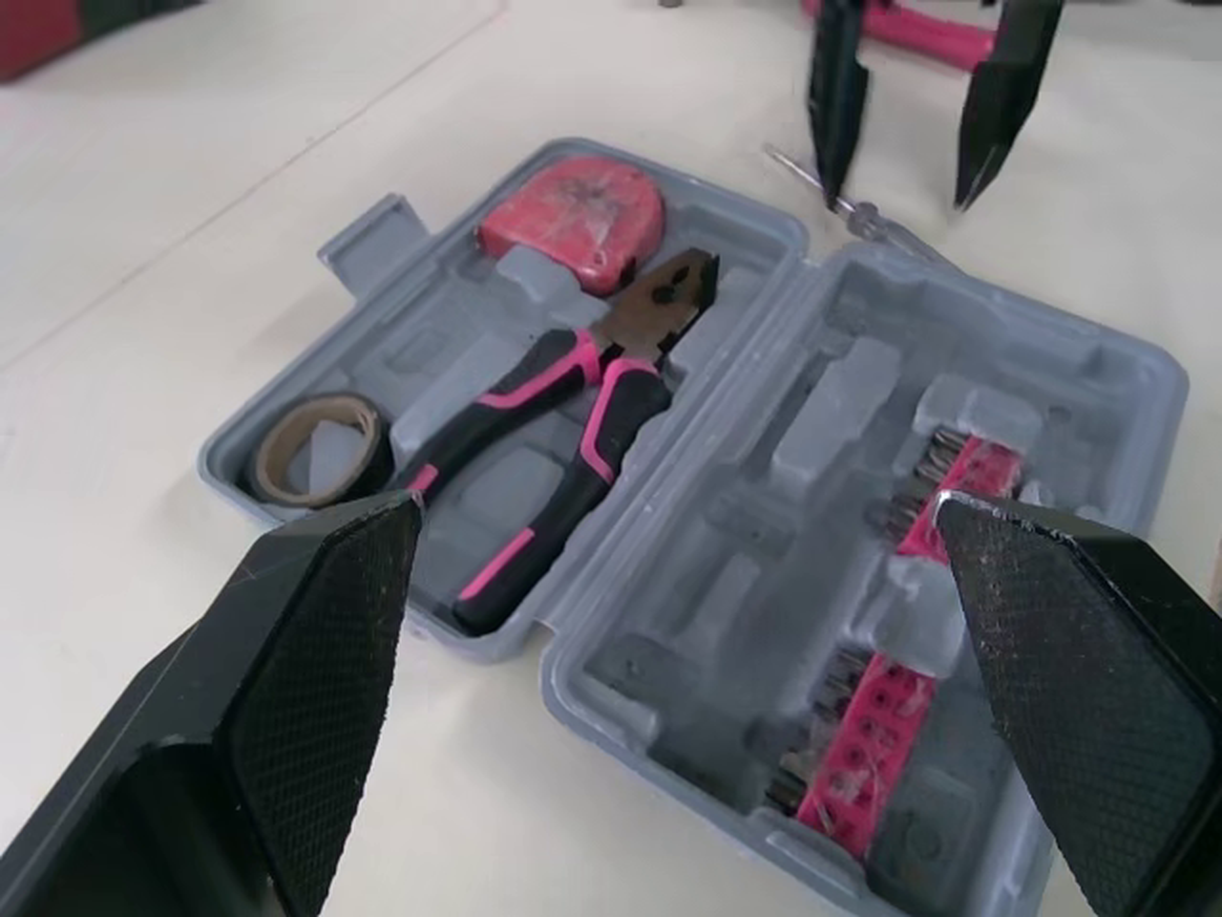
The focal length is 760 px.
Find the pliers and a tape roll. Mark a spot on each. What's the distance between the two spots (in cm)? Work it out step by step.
Pliers: at (621, 352), depth ~ 24.8 cm
Tape roll: at (346, 409), depth ~ 23.8 cm
Gap across the image ~ 8.9 cm
Depth gap = 24.8 - 23.8 = 1.0 cm
Total distance = sqrt(gap across the image**2 + depth gap**2) = sqrt(8.9**2 + 1.0**2) = 9.0 cm
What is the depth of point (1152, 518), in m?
0.206
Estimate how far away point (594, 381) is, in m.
0.246
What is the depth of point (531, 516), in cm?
22.3
